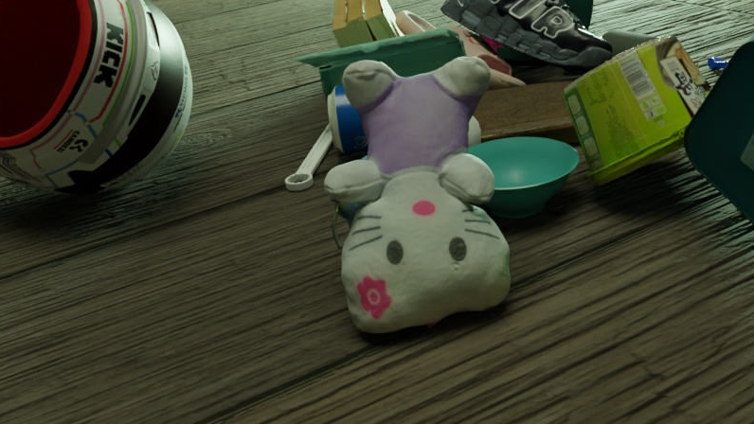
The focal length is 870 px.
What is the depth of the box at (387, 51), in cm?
103.4
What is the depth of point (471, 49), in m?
1.10
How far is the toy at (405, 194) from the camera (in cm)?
67.2
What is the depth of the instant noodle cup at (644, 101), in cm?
81.0
